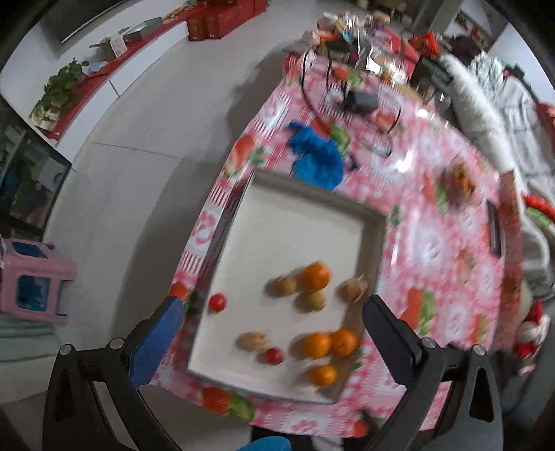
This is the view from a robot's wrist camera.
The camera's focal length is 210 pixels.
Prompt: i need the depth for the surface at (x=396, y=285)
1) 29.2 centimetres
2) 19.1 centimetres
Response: 1)

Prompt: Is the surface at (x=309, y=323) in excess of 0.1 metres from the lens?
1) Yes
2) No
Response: 1)

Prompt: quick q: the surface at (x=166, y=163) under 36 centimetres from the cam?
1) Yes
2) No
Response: 2)

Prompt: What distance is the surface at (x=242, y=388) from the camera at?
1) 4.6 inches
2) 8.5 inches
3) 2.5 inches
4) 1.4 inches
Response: 2)

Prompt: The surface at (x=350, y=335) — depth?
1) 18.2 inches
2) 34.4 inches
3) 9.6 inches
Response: 3)

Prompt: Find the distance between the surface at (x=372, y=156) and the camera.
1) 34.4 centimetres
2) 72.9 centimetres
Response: 1)

